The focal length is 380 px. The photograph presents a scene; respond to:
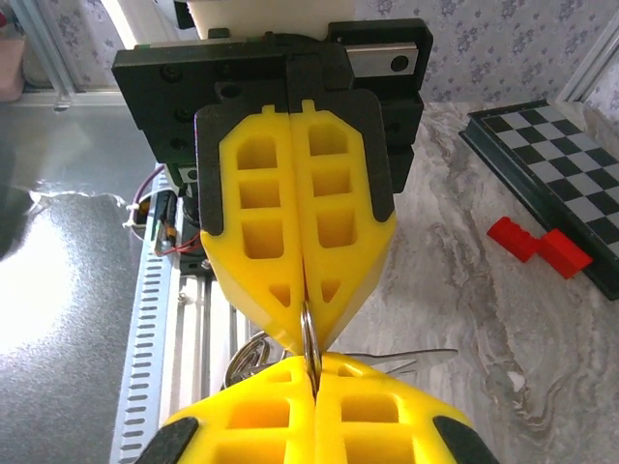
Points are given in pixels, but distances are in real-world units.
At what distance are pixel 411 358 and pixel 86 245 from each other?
1.384 ft

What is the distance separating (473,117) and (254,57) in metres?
0.624

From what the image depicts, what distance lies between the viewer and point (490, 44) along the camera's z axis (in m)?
0.717

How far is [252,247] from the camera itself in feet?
0.339

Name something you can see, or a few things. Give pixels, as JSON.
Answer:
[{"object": "keyring", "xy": [309, 340]}]

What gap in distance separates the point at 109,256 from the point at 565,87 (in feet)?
3.121

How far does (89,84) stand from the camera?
670mm

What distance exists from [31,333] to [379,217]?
0.460 meters

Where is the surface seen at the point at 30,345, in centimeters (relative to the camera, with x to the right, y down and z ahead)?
(-29.9, 12.1, 39.8)

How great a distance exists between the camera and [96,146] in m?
0.584

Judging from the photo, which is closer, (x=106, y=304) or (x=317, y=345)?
(x=317, y=345)

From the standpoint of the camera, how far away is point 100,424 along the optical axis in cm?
36.0

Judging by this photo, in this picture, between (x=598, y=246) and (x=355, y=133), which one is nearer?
(x=355, y=133)

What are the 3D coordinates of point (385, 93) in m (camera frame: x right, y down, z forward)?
(0.027, -0.051, 0.138)

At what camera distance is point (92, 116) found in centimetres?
62.6

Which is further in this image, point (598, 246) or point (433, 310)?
point (598, 246)

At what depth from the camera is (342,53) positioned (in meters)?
0.117

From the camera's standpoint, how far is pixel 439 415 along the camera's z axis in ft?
0.209
